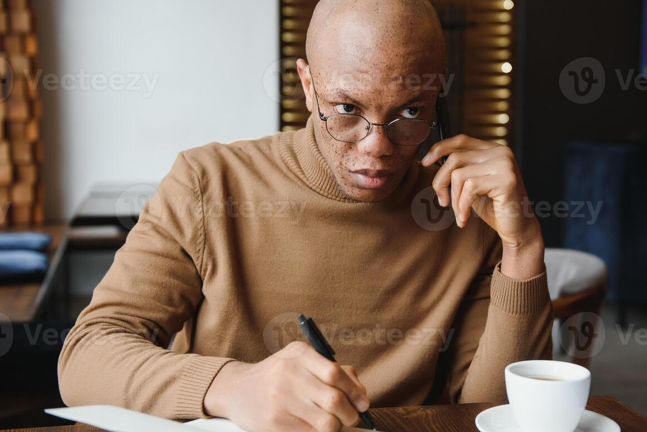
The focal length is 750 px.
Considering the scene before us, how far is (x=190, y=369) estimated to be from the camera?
0.90m

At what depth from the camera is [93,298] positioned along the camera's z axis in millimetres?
1096

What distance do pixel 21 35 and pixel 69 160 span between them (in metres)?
0.67

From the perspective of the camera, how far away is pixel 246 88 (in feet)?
13.7

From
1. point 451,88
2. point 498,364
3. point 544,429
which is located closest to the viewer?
point 544,429

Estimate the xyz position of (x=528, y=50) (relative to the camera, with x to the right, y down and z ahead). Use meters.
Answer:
(1.29, -1.04, 4.75)

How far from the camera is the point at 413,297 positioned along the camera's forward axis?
1.22 m

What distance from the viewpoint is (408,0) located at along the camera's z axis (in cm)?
109

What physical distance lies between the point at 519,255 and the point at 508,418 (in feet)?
0.98

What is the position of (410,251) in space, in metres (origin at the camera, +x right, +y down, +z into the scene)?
(0.14, 0.06, 1.24)

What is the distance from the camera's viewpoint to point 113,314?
105 cm

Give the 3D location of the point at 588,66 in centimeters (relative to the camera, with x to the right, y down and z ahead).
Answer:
(172, -97, 489)

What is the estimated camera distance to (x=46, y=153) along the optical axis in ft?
13.2

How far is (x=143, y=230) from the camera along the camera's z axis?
1.16 metres

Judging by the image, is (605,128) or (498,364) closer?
(498,364)

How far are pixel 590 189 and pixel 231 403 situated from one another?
156 inches

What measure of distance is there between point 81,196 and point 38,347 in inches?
107

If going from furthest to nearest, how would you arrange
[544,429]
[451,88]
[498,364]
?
[451,88] → [498,364] → [544,429]

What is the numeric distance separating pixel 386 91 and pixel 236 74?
321 centimetres

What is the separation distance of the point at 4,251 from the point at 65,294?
1097 mm

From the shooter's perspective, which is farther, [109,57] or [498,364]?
[109,57]

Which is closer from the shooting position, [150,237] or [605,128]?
[150,237]

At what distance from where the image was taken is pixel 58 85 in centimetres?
400
